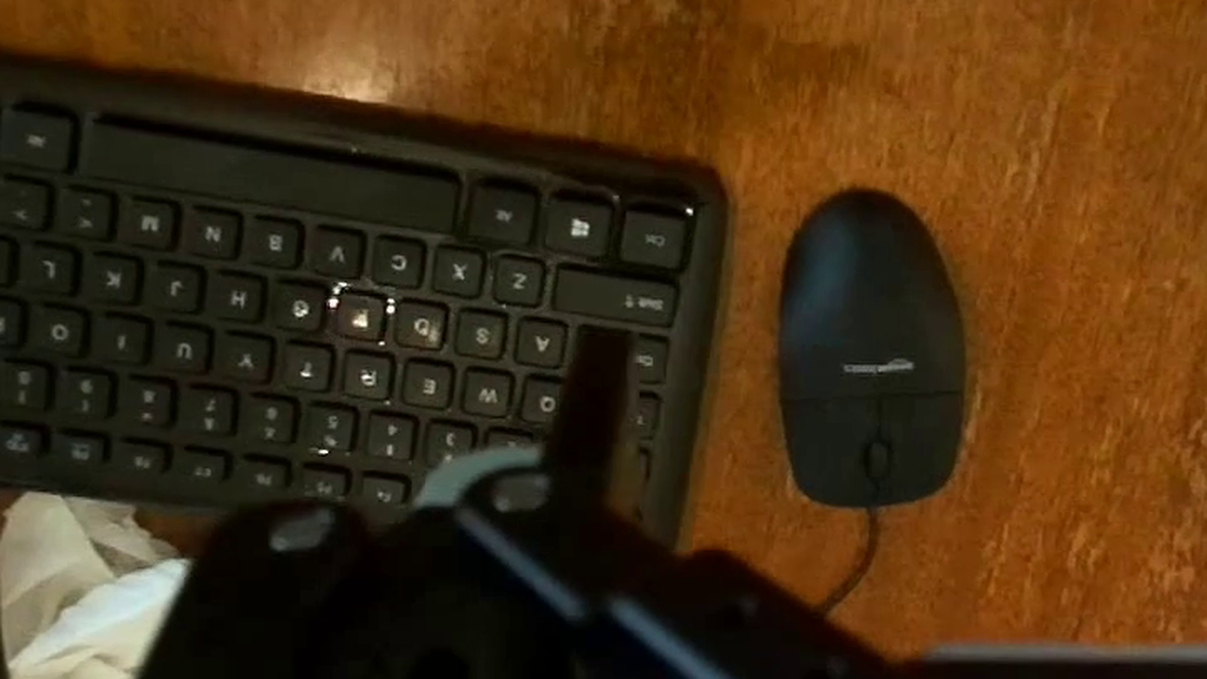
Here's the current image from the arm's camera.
Question: Teleop here, how wide is the mouse so I can set the jaws in inches? Answer in JSON.
Answer: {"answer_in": 2.4}

Question: Looking at this picture, how long is the mouse in inches? Answer in JSON.
Answer: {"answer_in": 4.3}

Question: What's the depth of the mouse in this frame in inches? Answer in JSON.
Answer: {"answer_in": 15.4}

